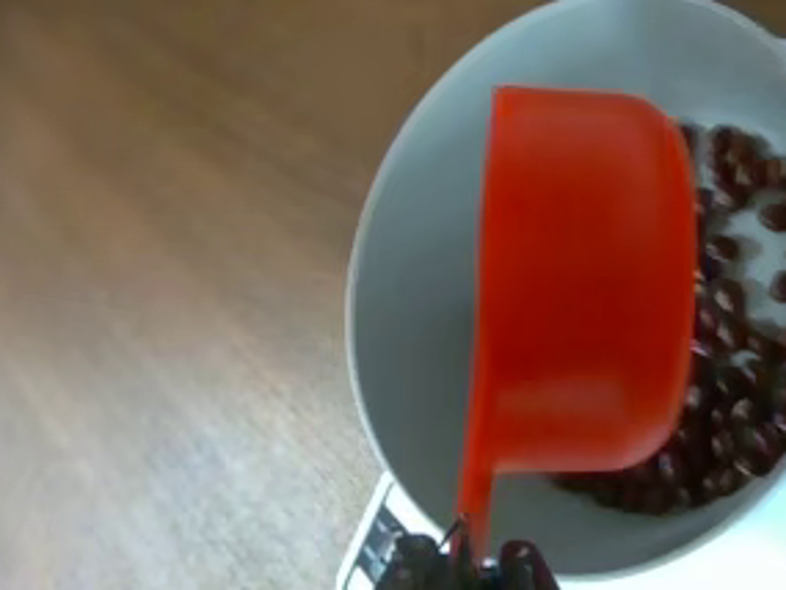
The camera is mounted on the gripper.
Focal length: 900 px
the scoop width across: 3.1 centimeters
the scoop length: 5.9 centimeters
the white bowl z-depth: 19.4 centimeters
